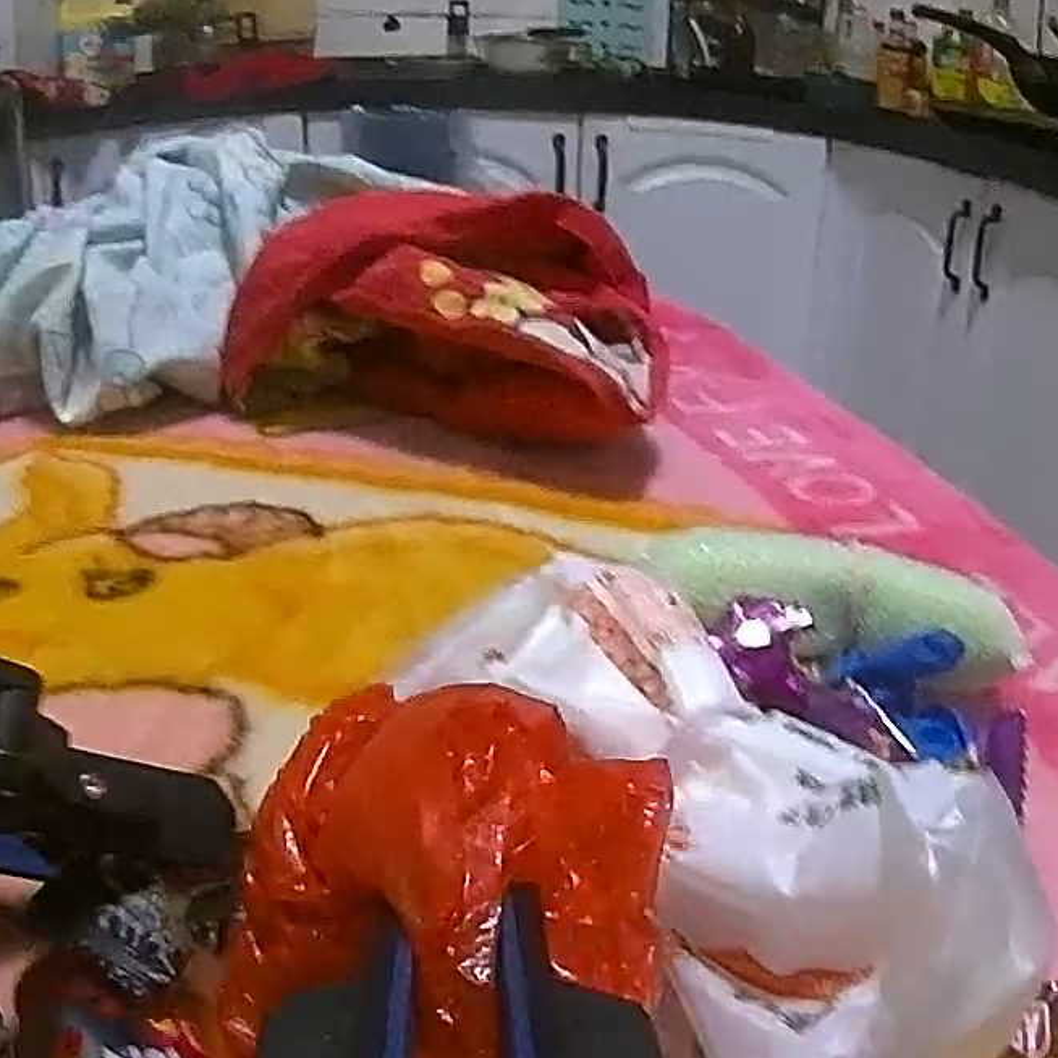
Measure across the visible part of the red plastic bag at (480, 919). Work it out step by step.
Physical size ≈ 6.1 cm
Endpoints: (252, 833), (656, 986)
Size in the image = √((656 − 252)² + (986 − 833)²) = 432 px
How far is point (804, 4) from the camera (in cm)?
160.3
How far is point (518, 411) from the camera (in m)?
0.444
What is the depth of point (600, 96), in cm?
131.9
